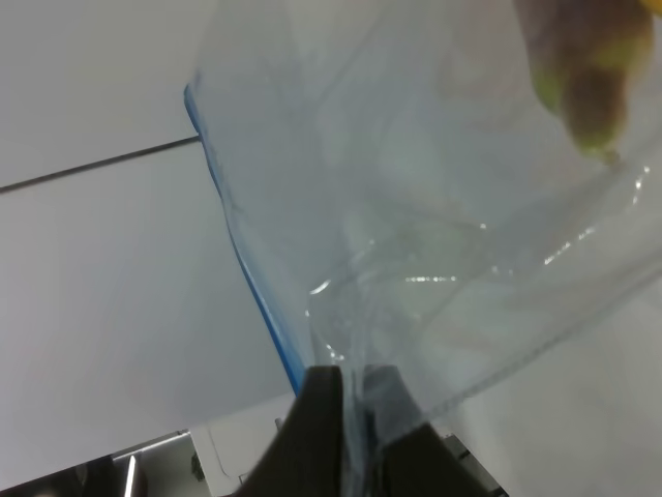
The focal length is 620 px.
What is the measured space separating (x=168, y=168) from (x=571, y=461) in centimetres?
49.6

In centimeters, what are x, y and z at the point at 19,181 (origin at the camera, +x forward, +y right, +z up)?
(67.0, -32.9, 7.5)

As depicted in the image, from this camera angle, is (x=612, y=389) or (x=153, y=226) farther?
(x=153, y=226)

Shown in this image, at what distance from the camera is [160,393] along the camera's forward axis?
74.0 centimetres

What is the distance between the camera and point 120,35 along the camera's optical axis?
0.61m

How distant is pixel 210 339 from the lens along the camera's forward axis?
735 mm

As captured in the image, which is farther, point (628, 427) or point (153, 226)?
point (153, 226)

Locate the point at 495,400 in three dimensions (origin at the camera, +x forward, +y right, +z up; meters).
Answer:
(0.487, 0.130, -0.115)

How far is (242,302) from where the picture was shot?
0.73 m

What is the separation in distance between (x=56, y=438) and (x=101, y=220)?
0.26m

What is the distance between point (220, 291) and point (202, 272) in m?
0.03

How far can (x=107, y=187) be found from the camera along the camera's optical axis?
68.6 centimetres

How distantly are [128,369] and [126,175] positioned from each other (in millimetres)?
222

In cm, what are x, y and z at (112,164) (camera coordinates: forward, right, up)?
(67.6, -23.3, 9.5)

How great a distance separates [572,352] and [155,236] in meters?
0.48

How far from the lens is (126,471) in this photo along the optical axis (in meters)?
2.33

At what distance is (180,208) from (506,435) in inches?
16.36

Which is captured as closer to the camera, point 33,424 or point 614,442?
point 614,442

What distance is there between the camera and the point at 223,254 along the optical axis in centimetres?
71.3

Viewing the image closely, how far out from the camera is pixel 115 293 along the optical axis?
2.311 ft

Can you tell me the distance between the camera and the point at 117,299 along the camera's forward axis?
70.6 centimetres
